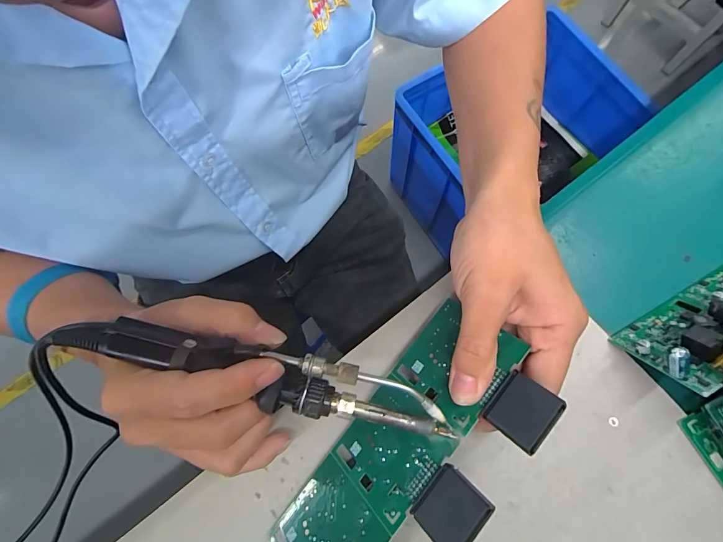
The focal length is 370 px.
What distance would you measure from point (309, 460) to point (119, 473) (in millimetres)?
782

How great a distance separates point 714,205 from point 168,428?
0.40 m

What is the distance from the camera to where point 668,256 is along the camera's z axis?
0.27 metres

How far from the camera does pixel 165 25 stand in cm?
18.2

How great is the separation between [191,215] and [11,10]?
181 millimetres

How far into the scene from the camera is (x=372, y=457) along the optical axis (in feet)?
0.71

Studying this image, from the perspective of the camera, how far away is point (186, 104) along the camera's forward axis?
24.7 centimetres

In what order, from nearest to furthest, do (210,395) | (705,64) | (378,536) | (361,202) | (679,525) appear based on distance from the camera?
(210,395) → (378,536) → (679,525) → (361,202) → (705,64)

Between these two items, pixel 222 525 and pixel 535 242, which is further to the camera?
pixel 222 525

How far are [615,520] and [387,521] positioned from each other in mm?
150

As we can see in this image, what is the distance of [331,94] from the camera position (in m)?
0.30

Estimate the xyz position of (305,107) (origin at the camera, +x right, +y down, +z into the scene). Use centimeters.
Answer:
(-4.5, -13.2, 29.8)

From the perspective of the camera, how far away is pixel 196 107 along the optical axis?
0.25m

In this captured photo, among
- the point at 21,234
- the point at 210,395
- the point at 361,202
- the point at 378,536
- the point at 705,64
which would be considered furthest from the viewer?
the point at 705,64

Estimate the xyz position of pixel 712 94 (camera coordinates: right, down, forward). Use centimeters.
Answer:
(28.5, -14.3, 30.0)

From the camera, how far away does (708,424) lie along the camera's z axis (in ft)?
0.77

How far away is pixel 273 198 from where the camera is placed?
37.1cm

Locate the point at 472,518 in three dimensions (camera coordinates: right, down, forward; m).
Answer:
(0.054, 0.120, 0.181)

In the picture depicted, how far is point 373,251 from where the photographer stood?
47.3 cm

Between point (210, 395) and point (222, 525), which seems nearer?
point (210, 395)

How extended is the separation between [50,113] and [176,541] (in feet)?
0.87

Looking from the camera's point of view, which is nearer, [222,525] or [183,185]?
[222,525]

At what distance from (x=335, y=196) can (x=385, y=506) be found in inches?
12.72
